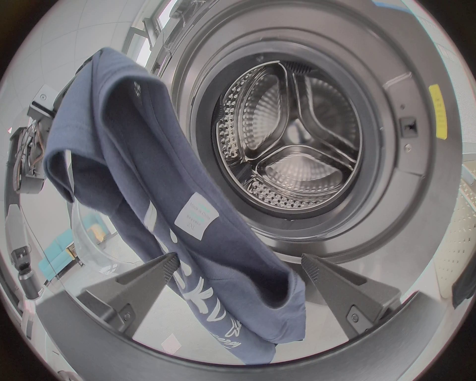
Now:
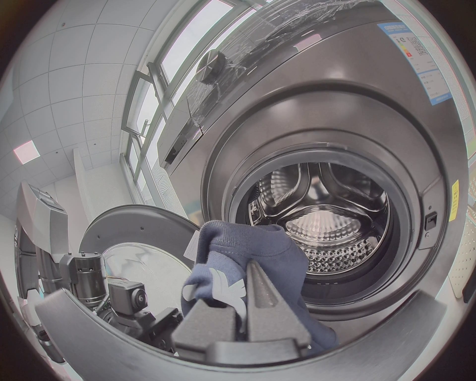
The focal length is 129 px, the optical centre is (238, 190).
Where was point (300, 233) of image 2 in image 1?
[277, 180]
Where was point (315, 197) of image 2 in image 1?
[296, 141]
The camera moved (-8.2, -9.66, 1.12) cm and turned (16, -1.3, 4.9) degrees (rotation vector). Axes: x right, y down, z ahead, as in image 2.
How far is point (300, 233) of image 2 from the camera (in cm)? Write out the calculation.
Match in image 1: (277, 180)
Lens distortion: too large to triangulate
Depth ~ 47.1 cm
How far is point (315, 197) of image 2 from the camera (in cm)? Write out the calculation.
Match in image 1: (296, 141)
Lens distortion: too large to triangulate
Depth ~ 40.4 cm
